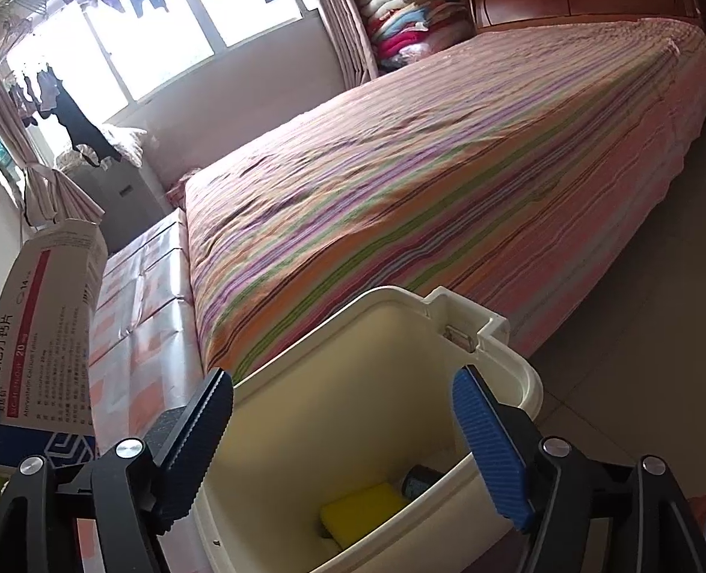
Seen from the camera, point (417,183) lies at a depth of 43 cm.
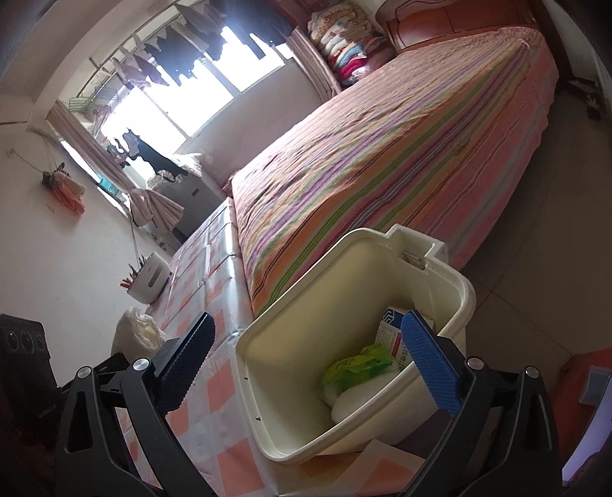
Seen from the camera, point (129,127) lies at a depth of 140 cm.
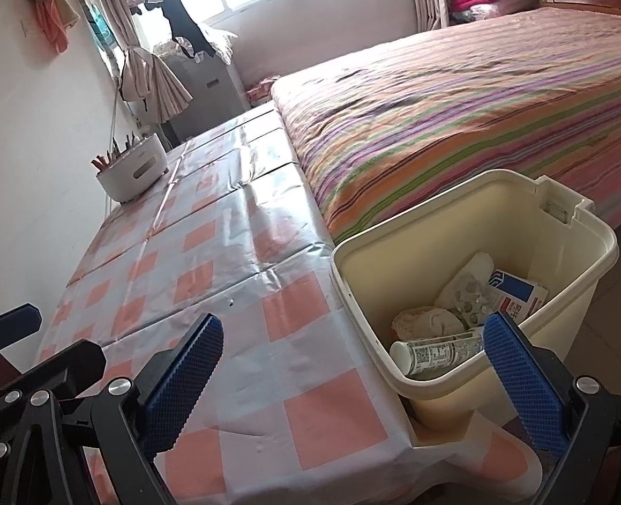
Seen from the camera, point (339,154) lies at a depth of 47 cm.
